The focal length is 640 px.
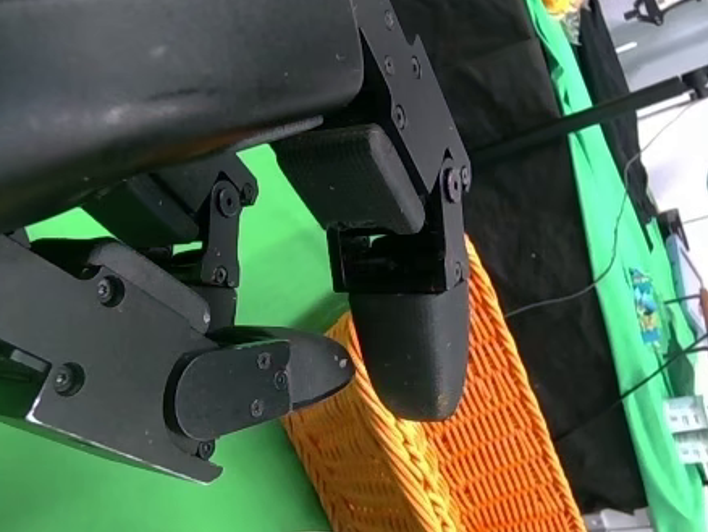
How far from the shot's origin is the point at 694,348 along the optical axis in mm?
1038

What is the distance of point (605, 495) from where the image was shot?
39.51 inches

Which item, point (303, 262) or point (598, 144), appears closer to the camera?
point (303, 262)

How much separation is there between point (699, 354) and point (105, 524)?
1155 millimetres

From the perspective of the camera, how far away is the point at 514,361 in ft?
1.490

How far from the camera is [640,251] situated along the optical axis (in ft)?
3.549

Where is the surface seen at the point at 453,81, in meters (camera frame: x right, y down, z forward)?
(0.142, -0.263, 0.904)

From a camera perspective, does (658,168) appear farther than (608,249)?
Yes

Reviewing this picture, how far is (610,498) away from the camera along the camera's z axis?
1003 millimetres

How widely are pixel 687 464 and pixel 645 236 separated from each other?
0.445 m

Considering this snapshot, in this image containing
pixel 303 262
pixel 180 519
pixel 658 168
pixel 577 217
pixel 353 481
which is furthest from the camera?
pixel 658 168

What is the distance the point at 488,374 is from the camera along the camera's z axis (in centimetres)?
46.0

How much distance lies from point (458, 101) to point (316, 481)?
68.4cm

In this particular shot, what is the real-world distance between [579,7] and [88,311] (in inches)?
40.86

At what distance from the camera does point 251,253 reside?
380 mm

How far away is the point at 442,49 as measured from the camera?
896 mm

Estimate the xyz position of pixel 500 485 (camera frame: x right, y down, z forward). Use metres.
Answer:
(0.111, 0.167, 0.475)

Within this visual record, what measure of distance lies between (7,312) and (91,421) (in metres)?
0.019

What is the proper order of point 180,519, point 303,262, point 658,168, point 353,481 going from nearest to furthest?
point 180,519 < point 353,481 < point 303,262 < point 658,168

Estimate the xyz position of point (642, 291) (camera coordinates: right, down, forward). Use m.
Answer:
(0.473, 0.042, 1.017)

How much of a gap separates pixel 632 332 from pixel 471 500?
0.568m

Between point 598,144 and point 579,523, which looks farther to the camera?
point 598,144

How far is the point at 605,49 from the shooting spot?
1.223 metres
